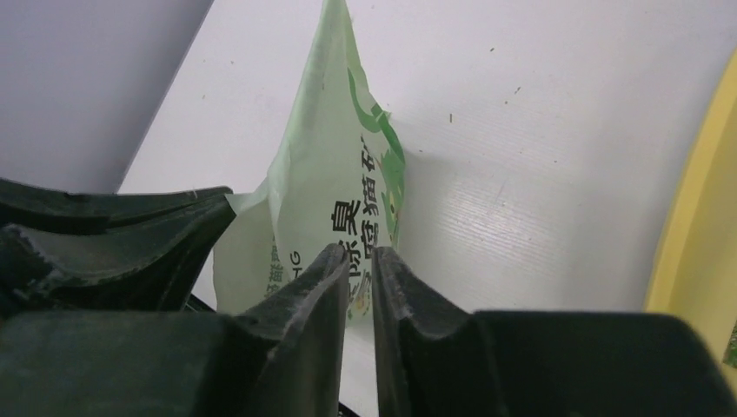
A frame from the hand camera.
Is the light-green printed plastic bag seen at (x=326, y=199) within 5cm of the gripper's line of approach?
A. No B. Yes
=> B
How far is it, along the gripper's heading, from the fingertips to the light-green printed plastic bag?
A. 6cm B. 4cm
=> A
